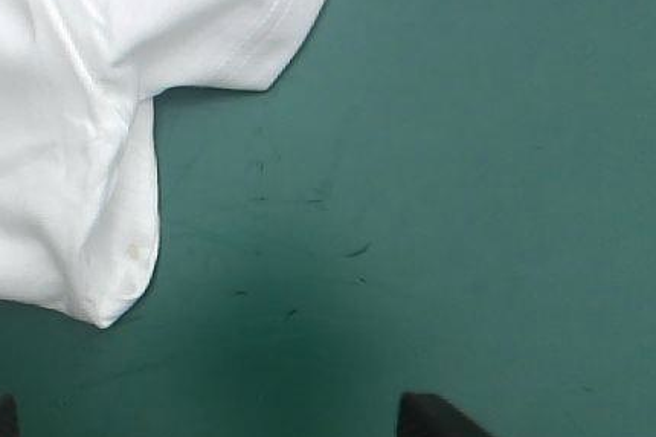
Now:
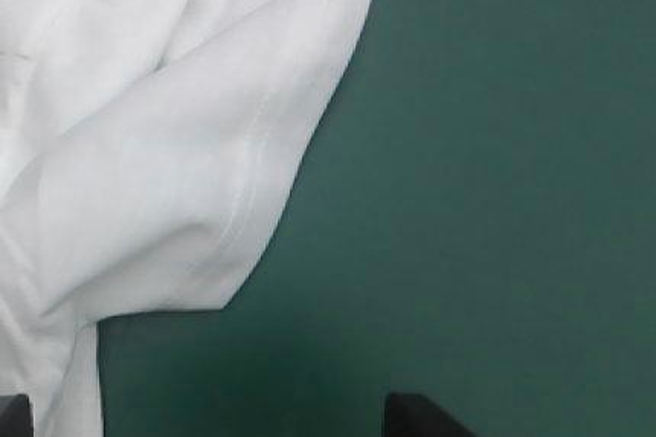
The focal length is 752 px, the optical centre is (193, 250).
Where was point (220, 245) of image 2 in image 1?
[269, 19]
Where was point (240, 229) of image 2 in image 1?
[287, 6]
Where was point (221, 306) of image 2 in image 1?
[266, 87]
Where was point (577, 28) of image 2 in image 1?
out of view
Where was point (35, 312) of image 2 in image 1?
[106, 63]
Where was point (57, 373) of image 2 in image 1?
[122, 125]
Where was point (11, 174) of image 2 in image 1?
out of view
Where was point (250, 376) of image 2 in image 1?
[289, 151]
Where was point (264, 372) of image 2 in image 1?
[302, 147]
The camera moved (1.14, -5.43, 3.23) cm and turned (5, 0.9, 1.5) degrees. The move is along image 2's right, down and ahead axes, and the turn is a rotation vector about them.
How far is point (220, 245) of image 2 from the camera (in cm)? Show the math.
Match in image 1: (269, 19)
Lens distortion: small
Corrected for the turn = (269, 19) rotated by (-5, -0.9, -1.5) degrees = (250, 88)
Parallax in y = 88 − 245 = -157 px
Pixels from centre = 88 − 250 = -162 px
Depth = (focal length × move down − pixels from centre × move ahead) / parallax = (752 × (-5.43) − (-162) × 3.23) / (-157) = (-4083.36 − (-523.26)) / (-157) = -3560.1 / (-157) = 22.7 cm
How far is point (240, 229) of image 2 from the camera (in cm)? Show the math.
Match in image 1: (287, 6)
Lens distortion: small
Corrected for the turn = (287, 6) rotated by (-5, -0.9, -1.5) degrees = (268, 75)
Parallax in y = 75 − 229 = -154 px
Pixels from centre = 75 − 250 = -175 px
Depth = (focal length × move down − pixels from centre × move ahead) / parallax = (752 × (-5.43) − (-175) × 3.23) / (-154) = (-4083.36 − (-565.25)) / (-154) = -3518.11 / (-154) = 22.8 cm
